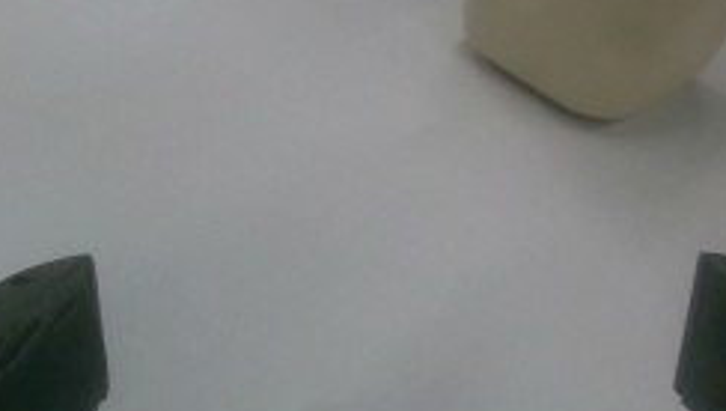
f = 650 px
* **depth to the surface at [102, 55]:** 0.24m.
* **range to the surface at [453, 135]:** 0.23m.
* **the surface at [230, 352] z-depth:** 0.16m.
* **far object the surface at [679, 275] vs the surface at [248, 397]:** The surface at [679, 275].
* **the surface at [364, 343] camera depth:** 0.16m.
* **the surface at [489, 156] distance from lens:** 0.22m.
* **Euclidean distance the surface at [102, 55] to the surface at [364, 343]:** 0.15m.
